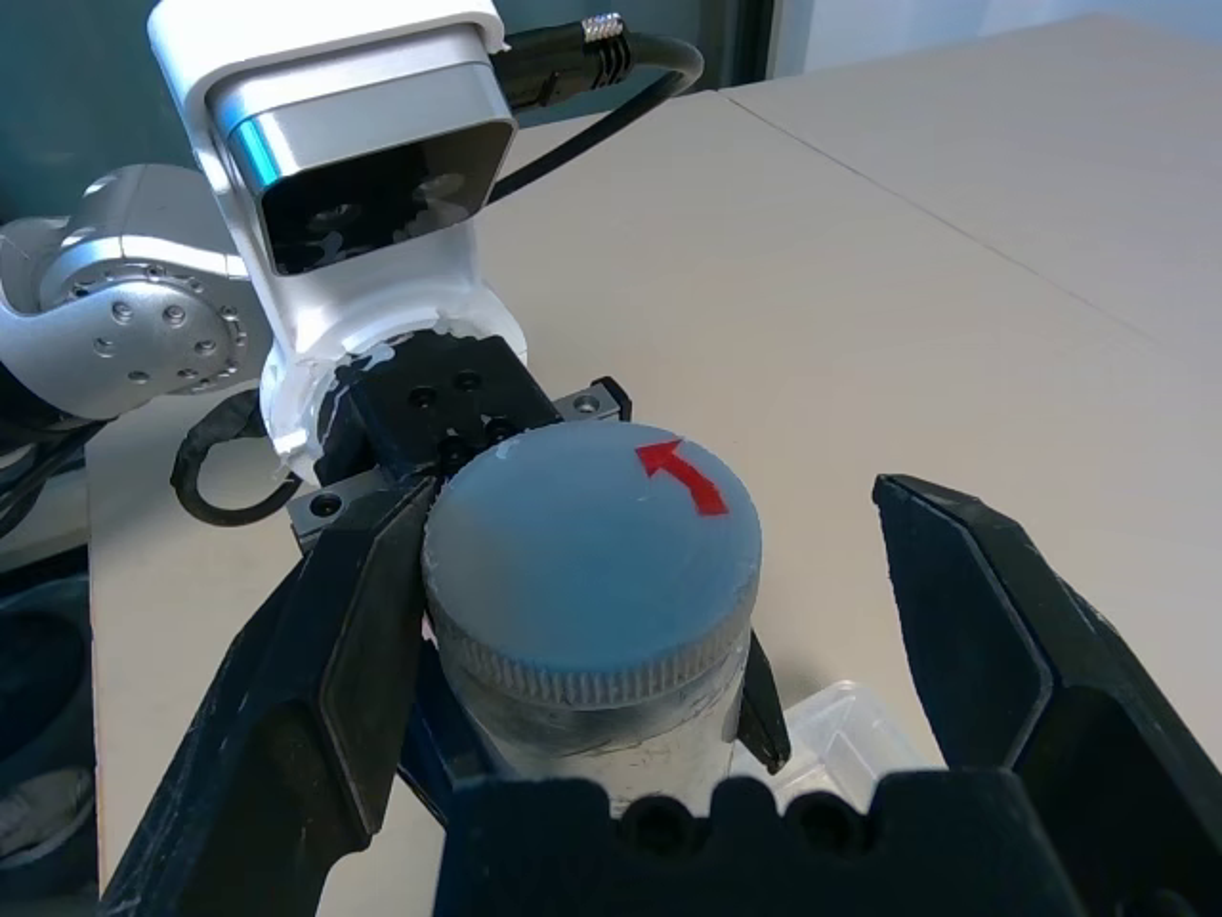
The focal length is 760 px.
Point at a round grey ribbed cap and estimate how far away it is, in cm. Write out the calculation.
Location: (592, 562)
Endpoints: (424, 543), (757, 584)
Span in the image = sqrt((757 - 424)**2 + (584 - 543)**2) = 336 px
True span ~ 4.9 cm
Distance = focal length * true span / span in the image = 760 * 4.9 / 336 = 11.1 cm
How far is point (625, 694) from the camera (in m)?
0.101
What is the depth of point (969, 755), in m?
0.092
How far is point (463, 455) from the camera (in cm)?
14.9
